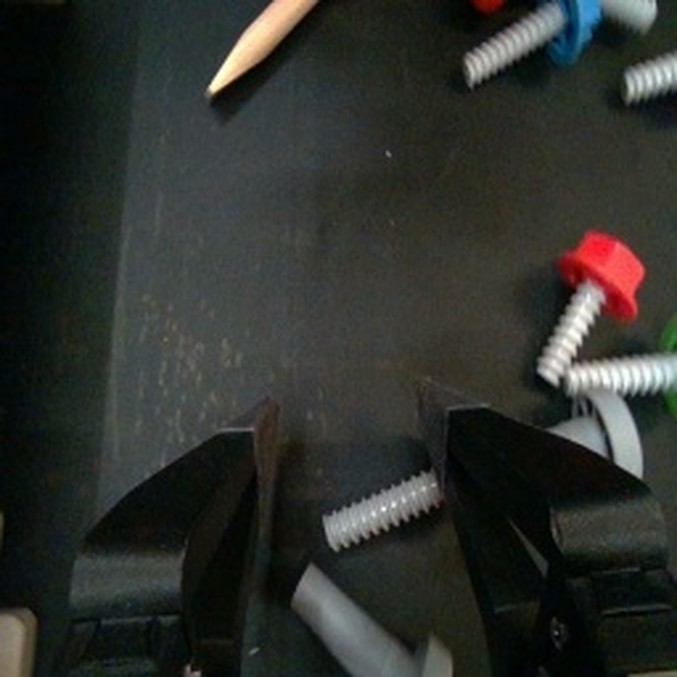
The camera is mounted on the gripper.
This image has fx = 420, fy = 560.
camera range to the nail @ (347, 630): 14.6cm.
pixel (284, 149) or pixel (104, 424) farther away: Pixel (284, 149).
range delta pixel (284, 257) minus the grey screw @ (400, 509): 3.0cm.
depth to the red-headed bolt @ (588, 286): 17.8cm.
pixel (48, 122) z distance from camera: 19.1cm.
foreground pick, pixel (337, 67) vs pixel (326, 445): Pixel (326, 445).
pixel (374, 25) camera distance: 21.5cm.
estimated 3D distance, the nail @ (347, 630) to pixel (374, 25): 21.3cm.
